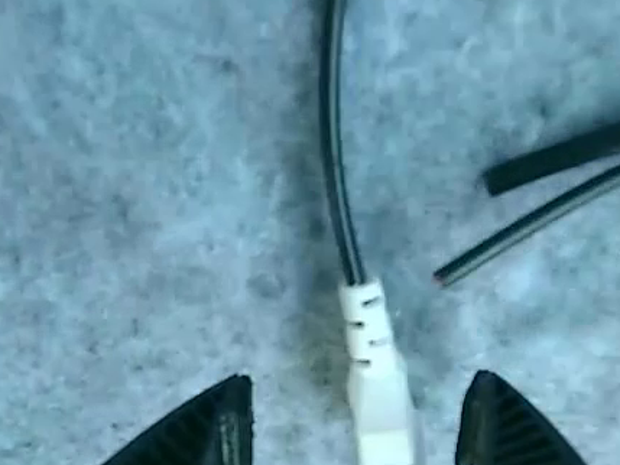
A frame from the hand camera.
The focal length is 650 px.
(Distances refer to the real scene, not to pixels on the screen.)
The Euclidean distance from the spot at (366, 213) to the spot at (88, 340) measures 64 millimetres.
The Euclidean distance from the plug at (386, 433) to the spot at (505, 275) measures 40 millimetres.
The Euclidean distance from the spot at (473, 124) to the spot at (549, 189) measures 18 millimetres.
The Euclidean distance from the spot at (41, 238) to the spot at (32, 435) measures 51 millimetres.
